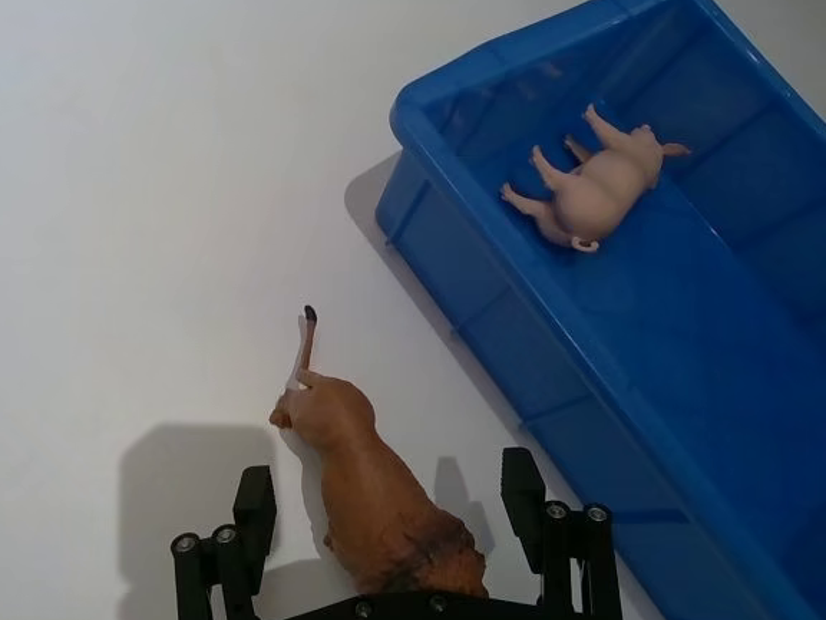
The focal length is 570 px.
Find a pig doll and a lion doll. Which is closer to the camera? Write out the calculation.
Pig doll: at (604, 187), depth ≈ 24.3 cm
Lion doll: at (367, 488), depth ≈ 15.6 cm
Comparison: 15.6 < 24.3
Answer: lion doll
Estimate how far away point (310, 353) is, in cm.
21.9
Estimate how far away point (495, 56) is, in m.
0.20
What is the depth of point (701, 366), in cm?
25.9
